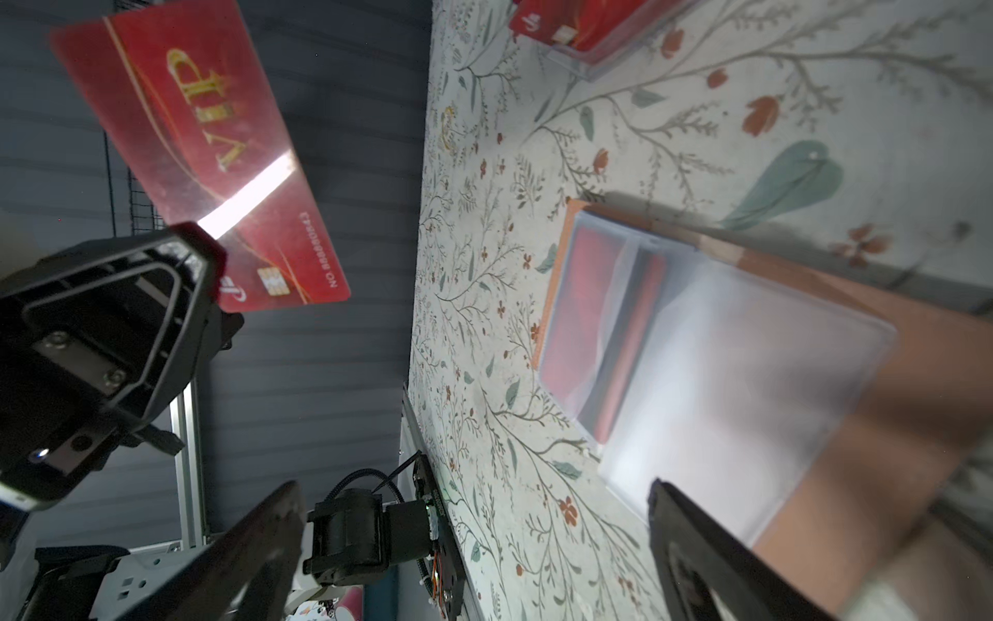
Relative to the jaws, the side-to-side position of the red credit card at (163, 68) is 3.3 in to the left.
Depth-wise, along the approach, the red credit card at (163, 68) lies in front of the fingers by 1.9 in.
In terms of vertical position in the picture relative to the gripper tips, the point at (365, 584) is further down.
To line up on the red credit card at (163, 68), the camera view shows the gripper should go up.
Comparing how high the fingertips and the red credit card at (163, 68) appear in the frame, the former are lower.
